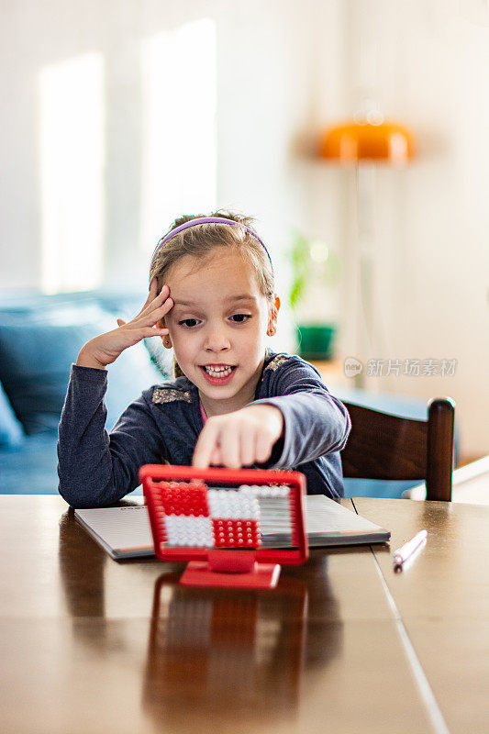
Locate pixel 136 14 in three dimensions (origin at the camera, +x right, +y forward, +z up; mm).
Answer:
(-430, 3375, 1401)

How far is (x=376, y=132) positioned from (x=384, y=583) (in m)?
3.70

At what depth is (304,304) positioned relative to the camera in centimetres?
461

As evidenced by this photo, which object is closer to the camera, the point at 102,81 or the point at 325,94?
the point at 102,81

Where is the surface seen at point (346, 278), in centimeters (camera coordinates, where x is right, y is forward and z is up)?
(57, 480, 50)

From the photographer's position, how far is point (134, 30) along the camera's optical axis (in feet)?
11.1

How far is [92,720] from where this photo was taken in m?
0.47

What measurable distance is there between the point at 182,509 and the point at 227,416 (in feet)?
0.28

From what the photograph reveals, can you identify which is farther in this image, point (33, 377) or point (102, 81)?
point (102, 81)

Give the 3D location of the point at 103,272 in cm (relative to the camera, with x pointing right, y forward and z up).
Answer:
(-55, 332, 37)

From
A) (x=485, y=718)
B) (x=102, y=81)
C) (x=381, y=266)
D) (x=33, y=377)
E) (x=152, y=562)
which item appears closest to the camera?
(x=485, y=718)

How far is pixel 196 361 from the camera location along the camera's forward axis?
1.08 m

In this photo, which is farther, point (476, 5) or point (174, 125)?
point (174, 125)

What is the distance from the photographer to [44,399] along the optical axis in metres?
2.39

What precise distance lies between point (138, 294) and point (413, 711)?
8.56 ft

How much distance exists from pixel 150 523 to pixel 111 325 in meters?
2.00

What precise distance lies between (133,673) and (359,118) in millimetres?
4395

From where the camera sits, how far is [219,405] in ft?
3.85

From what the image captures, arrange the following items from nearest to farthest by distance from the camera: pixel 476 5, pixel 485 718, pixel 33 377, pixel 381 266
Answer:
pixel 485 718
pixel 476 5
pixel 33 377
pixel 381 266

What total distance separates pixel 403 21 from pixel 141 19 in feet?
5.44

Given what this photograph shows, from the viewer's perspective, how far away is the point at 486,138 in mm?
4223

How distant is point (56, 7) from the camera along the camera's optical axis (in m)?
3.04

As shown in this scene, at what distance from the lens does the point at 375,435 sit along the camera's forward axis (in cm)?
123
